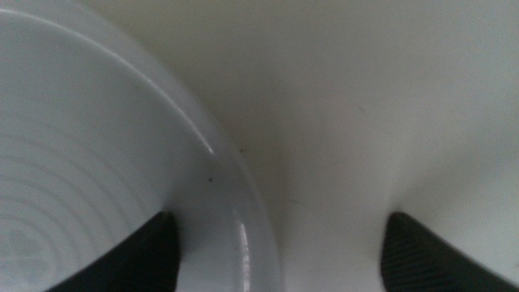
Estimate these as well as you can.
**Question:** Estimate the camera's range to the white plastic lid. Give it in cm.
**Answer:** 11.4

